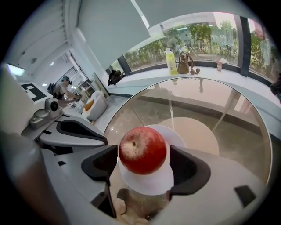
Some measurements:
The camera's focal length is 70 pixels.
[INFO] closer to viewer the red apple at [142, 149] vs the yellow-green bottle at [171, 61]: the red apple
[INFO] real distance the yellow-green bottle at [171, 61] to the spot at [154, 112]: 452 millimeters
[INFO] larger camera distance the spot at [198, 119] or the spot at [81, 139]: the spot at [198, 119]
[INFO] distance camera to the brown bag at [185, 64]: 389 millimeters
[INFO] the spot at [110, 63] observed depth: 1248 millimeters
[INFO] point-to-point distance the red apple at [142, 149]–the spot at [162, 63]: 1033 millimeters
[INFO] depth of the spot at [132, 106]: 373 millimeters
